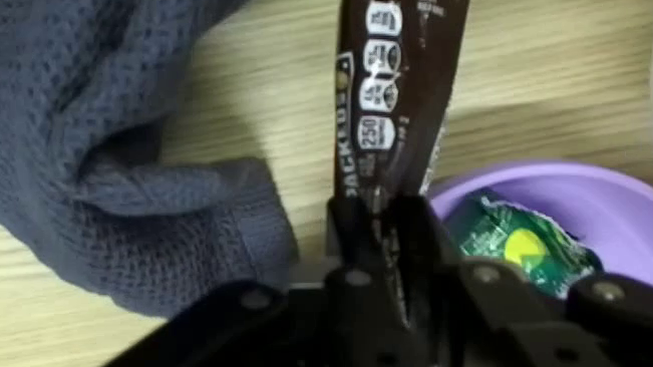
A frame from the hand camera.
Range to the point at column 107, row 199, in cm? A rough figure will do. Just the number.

19

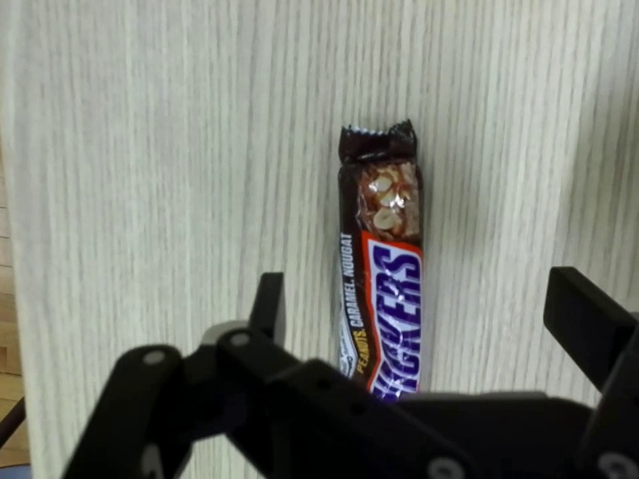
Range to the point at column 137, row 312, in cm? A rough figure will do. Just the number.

22

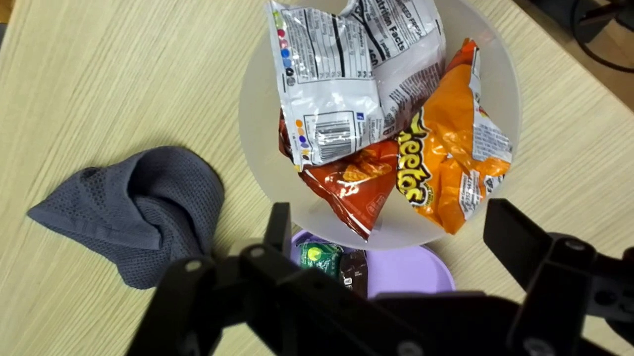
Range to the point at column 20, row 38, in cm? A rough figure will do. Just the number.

41

